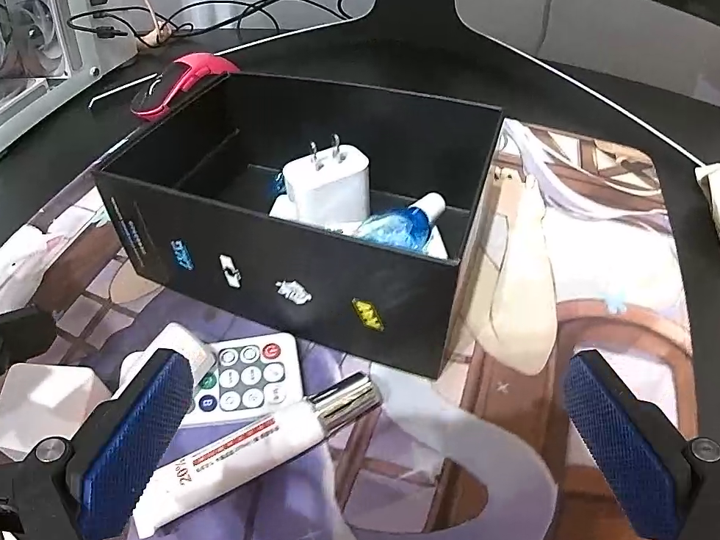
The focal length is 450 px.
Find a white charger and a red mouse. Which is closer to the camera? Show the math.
White charger: at (325, 181), depth ~ 21.6 cm
Red mouse: at (182, 81), depth ~ 35.5 cm
Compare the depths: 21.6 < 35.5
Answer: white charger
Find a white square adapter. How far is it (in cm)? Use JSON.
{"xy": [46, 405], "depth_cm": 14.1}
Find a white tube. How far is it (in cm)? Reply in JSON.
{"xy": [256, 445], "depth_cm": 14.5}
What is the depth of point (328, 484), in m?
0.150
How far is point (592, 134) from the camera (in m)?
0.345
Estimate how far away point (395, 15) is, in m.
0.474
